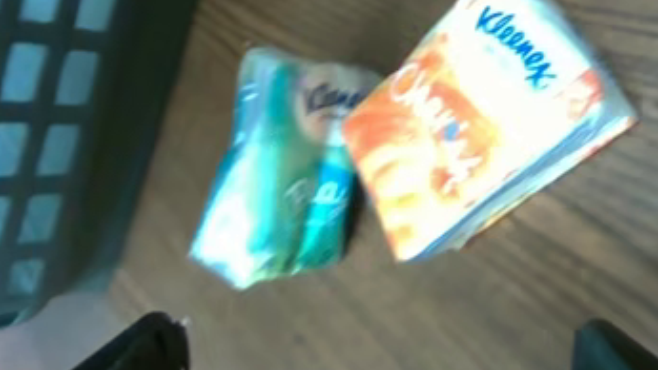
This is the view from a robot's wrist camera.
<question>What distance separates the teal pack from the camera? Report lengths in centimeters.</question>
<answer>The teal pack appears at a camera distance of 19.7 cm.</answer>
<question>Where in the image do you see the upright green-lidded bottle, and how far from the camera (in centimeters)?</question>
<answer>I can't see the upright green-lidded bottle here.</answer>
